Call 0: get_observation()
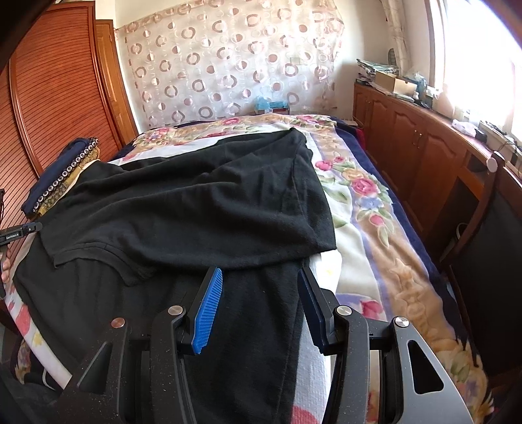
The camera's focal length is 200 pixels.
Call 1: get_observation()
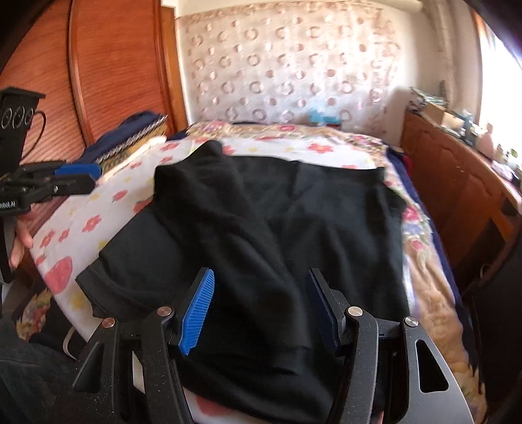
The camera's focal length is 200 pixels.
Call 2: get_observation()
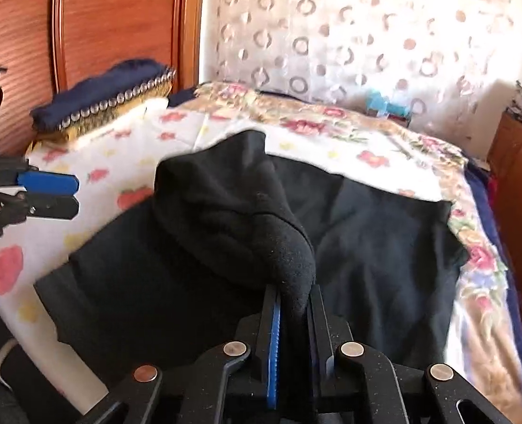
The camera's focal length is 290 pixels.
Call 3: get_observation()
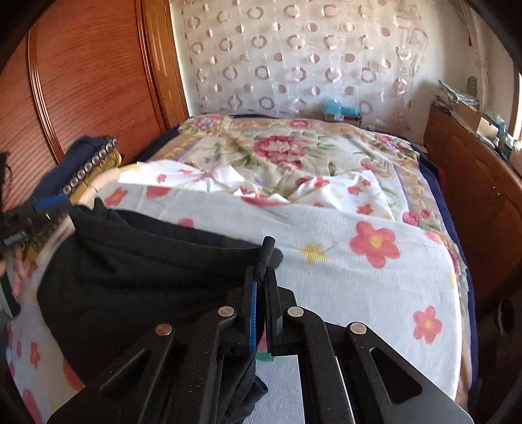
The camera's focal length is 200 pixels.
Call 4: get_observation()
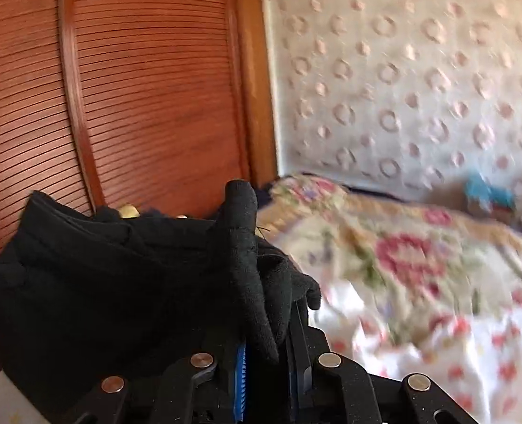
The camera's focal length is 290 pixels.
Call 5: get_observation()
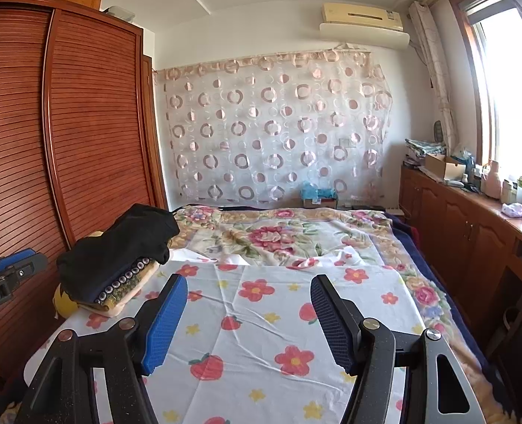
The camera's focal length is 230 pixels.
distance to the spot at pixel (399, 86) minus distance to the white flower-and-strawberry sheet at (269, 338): 1.4 m.
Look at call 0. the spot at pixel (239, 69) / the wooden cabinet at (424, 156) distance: 1.8 m.
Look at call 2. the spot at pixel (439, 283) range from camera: 0.2 m.
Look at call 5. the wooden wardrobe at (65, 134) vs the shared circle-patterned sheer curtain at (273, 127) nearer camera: The wooden wardrobe.
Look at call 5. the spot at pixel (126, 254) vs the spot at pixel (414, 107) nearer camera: The spot at pixel (126, 254).
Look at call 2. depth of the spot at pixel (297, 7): 1.8 m.
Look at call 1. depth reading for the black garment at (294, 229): 0.2 m.
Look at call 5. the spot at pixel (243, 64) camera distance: 1.9 m.
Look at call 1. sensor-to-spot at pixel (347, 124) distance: 1.8 m.
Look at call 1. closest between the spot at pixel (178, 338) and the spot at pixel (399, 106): The spot at pixel (178, 338).
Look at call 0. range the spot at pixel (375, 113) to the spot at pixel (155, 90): 2.3 m.
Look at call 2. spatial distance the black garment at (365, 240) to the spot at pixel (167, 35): 1.4 m.
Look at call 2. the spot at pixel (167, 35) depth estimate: 1.2 m.
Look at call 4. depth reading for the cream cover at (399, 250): 1.0 m.
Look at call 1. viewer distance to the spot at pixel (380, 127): 1.7 m.
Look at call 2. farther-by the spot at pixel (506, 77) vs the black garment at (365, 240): 1.1 m.
